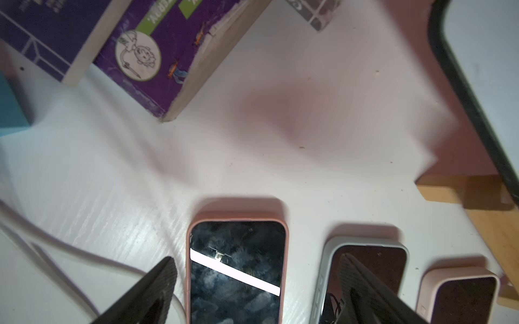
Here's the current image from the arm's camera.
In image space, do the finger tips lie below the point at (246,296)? no
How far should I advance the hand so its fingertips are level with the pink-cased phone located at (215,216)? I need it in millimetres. 39mm
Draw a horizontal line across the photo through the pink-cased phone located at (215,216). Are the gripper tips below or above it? below
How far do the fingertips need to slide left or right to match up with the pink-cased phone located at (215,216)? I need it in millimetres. 31mm to the left
